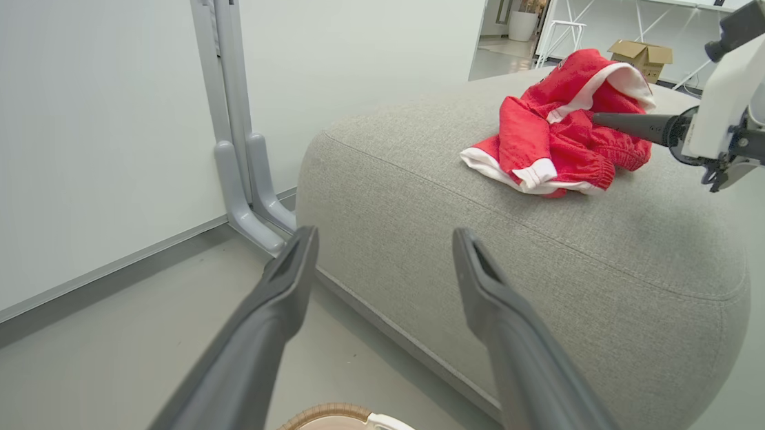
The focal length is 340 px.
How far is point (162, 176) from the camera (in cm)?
57.9
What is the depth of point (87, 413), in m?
0.437
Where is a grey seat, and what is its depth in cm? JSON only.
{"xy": [621, 259], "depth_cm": 29.3}
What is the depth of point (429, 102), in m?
0.531
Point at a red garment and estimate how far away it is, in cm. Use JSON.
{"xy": [542, 118], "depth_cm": 40.0}
